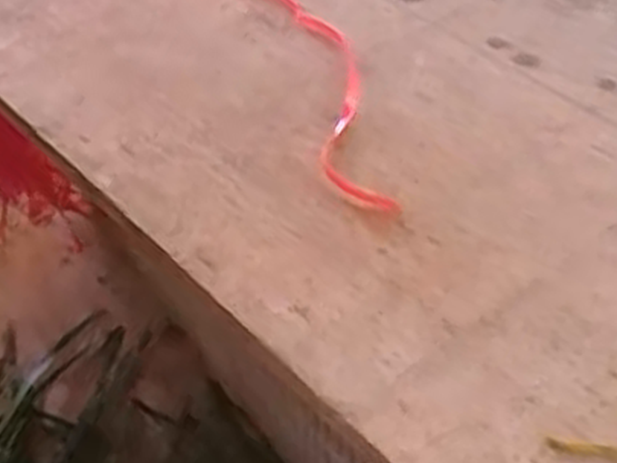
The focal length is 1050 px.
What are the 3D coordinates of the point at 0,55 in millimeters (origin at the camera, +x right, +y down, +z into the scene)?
(-153, -87, 510)

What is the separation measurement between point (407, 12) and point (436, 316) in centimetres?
21.5

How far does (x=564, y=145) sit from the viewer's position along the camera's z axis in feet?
1.545

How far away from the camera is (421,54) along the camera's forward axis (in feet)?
1.717

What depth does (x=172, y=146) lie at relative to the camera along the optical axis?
464 mm

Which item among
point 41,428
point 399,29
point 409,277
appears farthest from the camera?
point 41,428

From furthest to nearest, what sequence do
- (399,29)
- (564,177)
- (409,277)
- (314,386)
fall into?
(399,29), (564,177), (409,277), (314,386)

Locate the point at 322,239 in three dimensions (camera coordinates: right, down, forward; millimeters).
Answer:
(5, 3, 425)

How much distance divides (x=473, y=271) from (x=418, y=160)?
0.069 meters

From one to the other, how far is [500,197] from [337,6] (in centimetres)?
16.1

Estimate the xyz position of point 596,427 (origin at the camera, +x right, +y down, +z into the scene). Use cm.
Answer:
(9.5, 6.4, 36.3)

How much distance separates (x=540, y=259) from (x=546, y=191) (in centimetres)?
4.4

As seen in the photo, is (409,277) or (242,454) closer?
(409,277)

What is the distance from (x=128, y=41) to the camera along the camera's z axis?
529 mm

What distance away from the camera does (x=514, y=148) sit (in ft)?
1.538

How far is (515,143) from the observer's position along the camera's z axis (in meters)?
0.472

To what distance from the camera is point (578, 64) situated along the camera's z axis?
0.522 m

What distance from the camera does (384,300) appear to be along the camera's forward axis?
404 mm

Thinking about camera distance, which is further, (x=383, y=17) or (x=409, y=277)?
(x=383, y=17)

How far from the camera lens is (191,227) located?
1.392 feet

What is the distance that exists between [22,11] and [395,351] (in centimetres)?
28.7

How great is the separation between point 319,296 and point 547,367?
0.085 meters

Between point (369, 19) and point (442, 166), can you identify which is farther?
point (369, 19)
